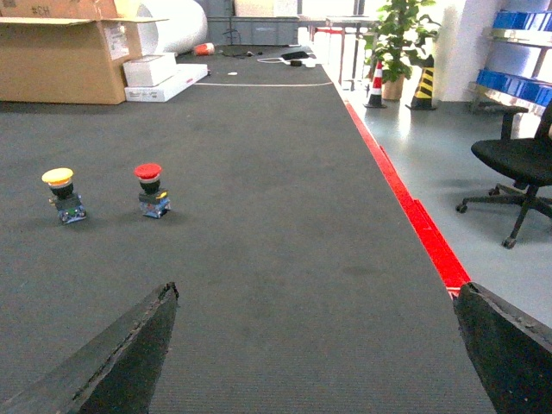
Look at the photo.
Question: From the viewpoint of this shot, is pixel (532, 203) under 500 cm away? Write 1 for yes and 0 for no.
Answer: 1

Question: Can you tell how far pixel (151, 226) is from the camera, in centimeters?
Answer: It's about 52.1 cm away.

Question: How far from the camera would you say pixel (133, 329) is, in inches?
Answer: Depth: 3.1 in.

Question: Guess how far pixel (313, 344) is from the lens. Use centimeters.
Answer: About 34.5 cm from the camera.

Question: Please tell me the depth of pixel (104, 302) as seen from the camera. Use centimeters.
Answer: About 38.9 cm from the camera.

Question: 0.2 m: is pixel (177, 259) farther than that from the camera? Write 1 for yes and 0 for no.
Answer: 1

